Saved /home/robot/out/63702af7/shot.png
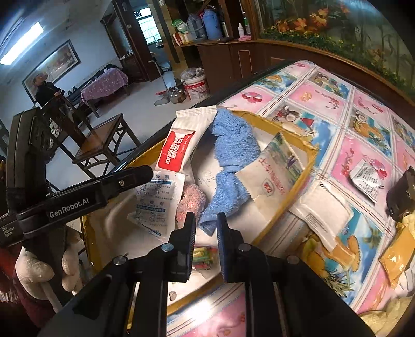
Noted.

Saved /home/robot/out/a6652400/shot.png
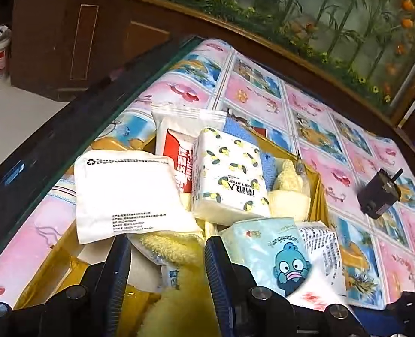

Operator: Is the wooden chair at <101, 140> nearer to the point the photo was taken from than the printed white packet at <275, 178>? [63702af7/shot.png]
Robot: nope
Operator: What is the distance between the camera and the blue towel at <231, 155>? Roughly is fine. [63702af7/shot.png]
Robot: Around 17 cm.
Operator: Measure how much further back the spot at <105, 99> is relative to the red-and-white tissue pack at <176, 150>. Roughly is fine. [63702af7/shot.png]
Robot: Around 275 cm deeper.
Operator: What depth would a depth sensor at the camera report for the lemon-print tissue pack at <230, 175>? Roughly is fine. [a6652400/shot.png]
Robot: Depth: 18 cm.
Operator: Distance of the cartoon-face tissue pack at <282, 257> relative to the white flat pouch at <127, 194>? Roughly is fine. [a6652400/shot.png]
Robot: Approximately 10 cm.
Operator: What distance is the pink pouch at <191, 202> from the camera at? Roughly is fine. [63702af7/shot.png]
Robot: It's 17 cm away.
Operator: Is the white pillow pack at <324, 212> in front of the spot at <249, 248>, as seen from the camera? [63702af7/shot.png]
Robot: nope
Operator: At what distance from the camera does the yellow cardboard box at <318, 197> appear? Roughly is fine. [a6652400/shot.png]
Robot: 27 cm or so.
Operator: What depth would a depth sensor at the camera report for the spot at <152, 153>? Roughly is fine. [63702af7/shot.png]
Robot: 23 cm from the camera.
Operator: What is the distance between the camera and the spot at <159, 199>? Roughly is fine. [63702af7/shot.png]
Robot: Roughly 18 cm from the viewpoint.
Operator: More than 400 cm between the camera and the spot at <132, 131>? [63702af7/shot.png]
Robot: nope
